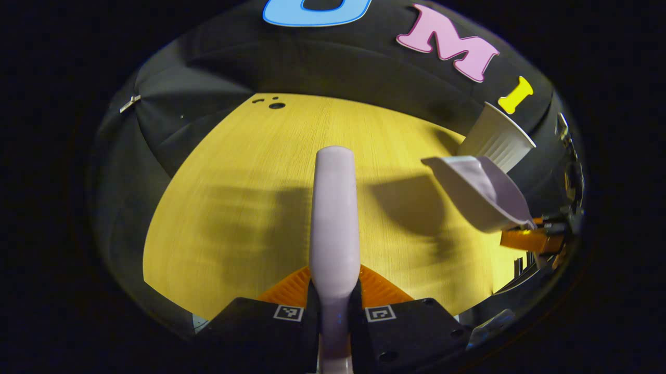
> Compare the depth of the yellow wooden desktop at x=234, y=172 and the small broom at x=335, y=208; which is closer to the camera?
The small broom
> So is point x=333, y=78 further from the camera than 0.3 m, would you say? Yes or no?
Yes
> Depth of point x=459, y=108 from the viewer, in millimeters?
458 mm
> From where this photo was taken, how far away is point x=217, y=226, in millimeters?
207 mm
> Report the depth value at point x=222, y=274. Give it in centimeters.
16.4 cm
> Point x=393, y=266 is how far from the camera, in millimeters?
210 mm
